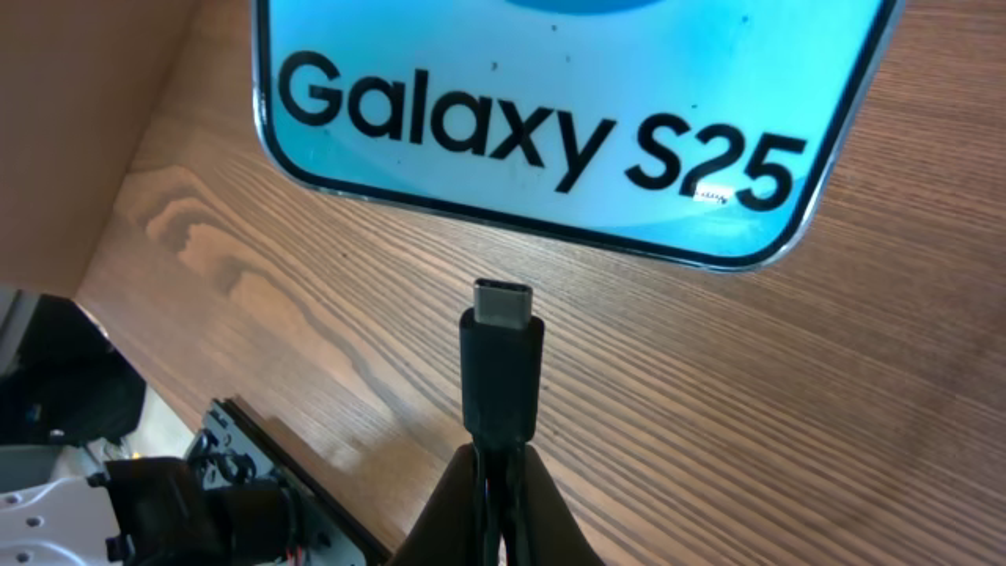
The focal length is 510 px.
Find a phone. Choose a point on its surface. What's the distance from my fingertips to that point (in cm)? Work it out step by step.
Where the fingertips would meet: pixel (496, 469), depth ≈ 9.5 cm
Phone: pixel (616, 124), depth ≈ 5.7 cm
Ahead = object depth - fingertip depth = 5.7 - 9.5 = -3.8 cm
Right of the fingertips ≈ 1.4 cm
Down from the fingertips ≈ -5.2 cm
Distance = √(ahead² + right² + down²) = √((-3.8)² + 1.4² + (-5.2)²) = 6.6 cm
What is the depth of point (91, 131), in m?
0.661
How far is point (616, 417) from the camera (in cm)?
32.6
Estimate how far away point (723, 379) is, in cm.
30.0
